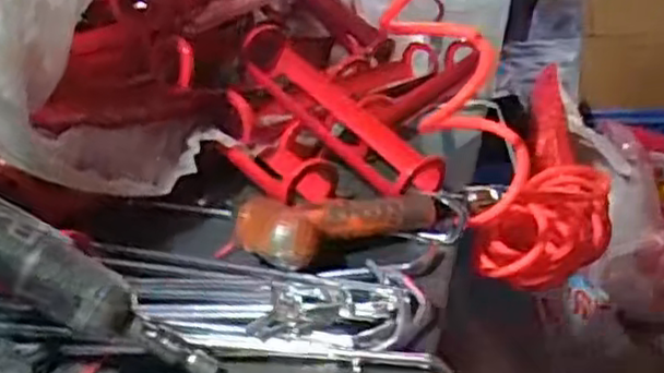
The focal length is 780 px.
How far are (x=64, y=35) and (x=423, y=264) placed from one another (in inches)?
12.09

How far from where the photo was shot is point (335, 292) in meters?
0.51

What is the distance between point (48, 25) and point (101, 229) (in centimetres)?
20.7

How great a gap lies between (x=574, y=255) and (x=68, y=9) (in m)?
0.43

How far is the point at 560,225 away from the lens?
653mm

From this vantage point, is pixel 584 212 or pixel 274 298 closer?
pixel 274 298

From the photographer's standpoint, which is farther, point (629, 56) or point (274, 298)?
point (629, 56)

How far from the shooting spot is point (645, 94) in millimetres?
1242

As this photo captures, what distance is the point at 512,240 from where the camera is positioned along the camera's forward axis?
0.65 metres

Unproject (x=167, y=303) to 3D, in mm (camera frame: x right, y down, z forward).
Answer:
(-112, 80, 536)

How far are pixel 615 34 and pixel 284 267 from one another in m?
0.78

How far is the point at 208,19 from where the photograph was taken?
0.77 m

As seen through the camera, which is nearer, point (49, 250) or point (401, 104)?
point (49, 250)

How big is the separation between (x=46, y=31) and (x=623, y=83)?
93.7cm

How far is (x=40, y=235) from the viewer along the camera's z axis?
45.9cm

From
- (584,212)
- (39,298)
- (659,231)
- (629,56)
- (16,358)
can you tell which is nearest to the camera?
(39,298)

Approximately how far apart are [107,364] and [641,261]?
625 mm

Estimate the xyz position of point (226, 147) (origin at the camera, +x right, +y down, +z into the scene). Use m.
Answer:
(-0.091, -0.034, 0.680)

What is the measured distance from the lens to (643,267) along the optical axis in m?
0.88

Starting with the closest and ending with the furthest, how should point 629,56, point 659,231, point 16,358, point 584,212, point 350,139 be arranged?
point 16,358 < point 584,212 < point 350,139 < point 659,231 < point 629,56

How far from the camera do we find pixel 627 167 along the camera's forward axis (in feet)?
3.20

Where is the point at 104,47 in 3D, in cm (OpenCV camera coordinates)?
(-19.9, -12.2, 68.9)

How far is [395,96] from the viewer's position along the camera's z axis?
765mm
